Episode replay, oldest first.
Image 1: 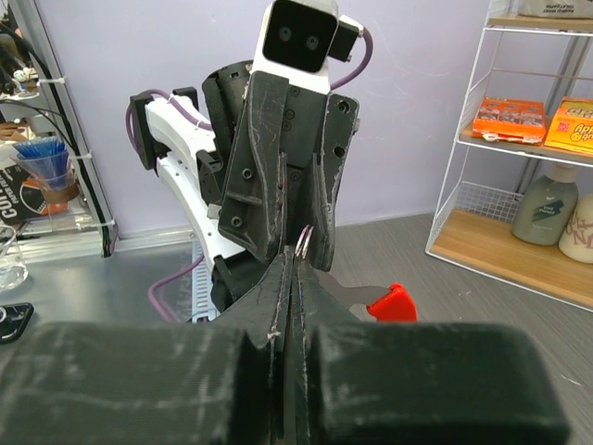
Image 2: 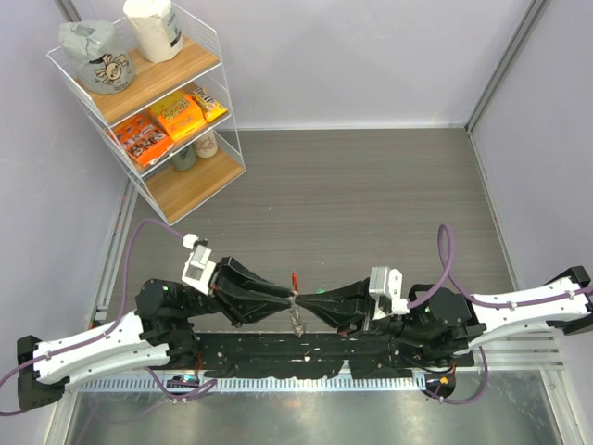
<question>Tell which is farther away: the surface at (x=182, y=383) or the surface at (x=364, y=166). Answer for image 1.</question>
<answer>The surface at (x=364, y=166), it's more distant.</answer>
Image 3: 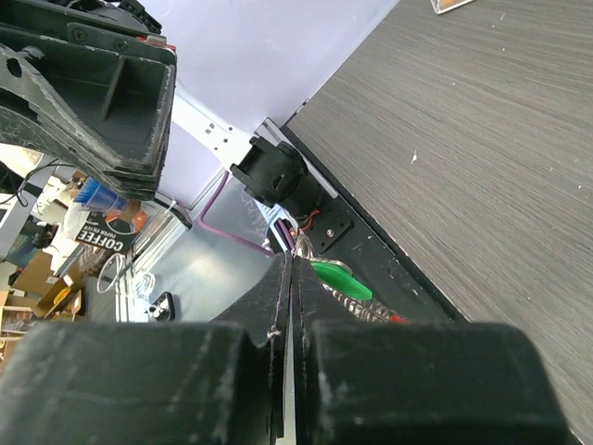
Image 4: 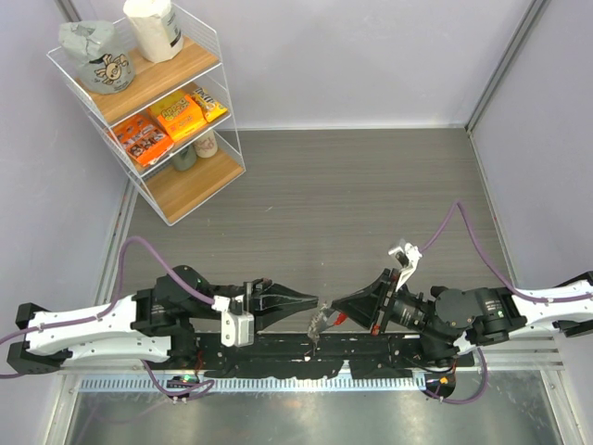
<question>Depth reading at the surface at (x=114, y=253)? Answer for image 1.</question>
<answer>Its depth is about 729 millimeters.</answer>
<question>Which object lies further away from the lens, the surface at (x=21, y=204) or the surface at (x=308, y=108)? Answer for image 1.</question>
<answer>The surface at (x=21, y=204) is further away.</answer>
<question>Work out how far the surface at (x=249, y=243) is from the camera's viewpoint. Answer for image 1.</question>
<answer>It's roughly 204 millimeters from the lens.</answer>
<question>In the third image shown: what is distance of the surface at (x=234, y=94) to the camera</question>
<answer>Looks like 747 millimeters.</answer>
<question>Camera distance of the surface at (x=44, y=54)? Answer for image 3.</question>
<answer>It's roughly 166 millimeters from the lens.</answer>
